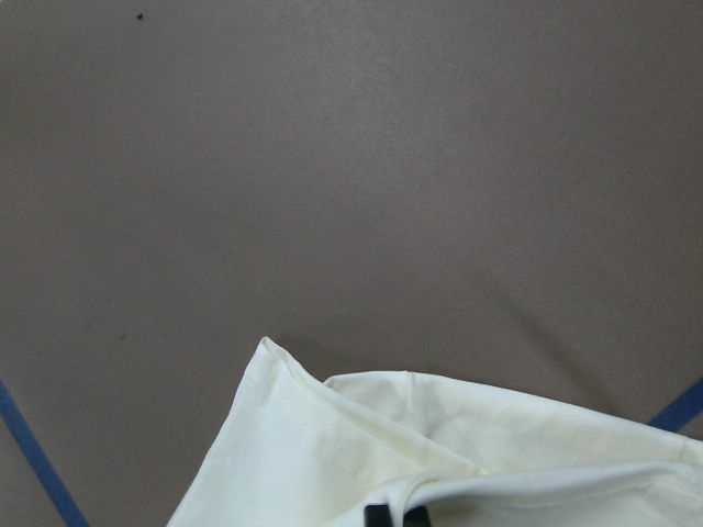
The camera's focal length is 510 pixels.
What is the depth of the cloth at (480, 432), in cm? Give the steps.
Physical size ≈ 19.4 cm
Edges: (220, 432), (666, 432)
Size in pixels = 666 − 220 = 446 px
Distance from the camera = focal length × physical size ÷ size in pixels = 510 × 19.4 ÷ 446 = 22.2 cm
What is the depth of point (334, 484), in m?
0.227
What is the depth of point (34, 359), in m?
0.269
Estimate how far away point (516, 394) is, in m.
0.220
